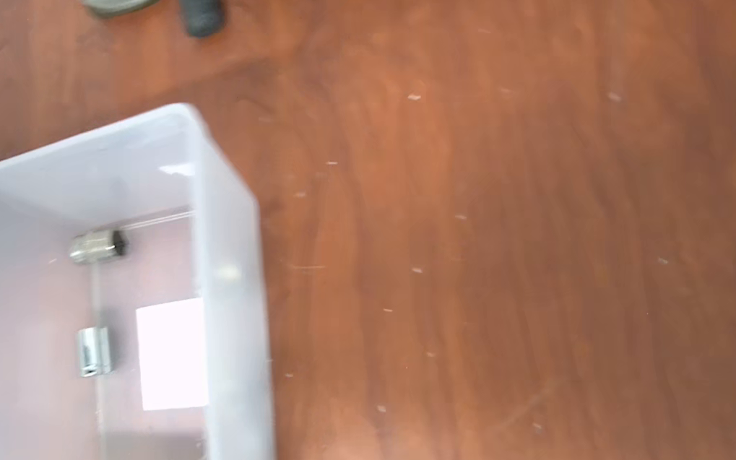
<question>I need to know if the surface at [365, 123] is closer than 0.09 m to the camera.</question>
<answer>No</answer>
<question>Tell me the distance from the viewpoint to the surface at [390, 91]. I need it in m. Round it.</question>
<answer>0.22 m, roughly.</answer>
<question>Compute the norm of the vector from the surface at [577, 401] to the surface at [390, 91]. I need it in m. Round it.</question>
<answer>That's roughly 0.13 m.</answer>
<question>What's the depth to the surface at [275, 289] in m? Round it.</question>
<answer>The surface at [275, 289] sits about 0.20 m away.</answer>
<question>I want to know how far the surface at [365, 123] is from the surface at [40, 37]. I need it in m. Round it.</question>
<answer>Roughly 0.20 m in a straight line.</answer>
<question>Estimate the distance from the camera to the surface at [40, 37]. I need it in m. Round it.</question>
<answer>About 0.26 m from the camera.</answer>
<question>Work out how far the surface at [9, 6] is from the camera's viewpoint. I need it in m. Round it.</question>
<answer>Maybe 0.27 m.</answer>
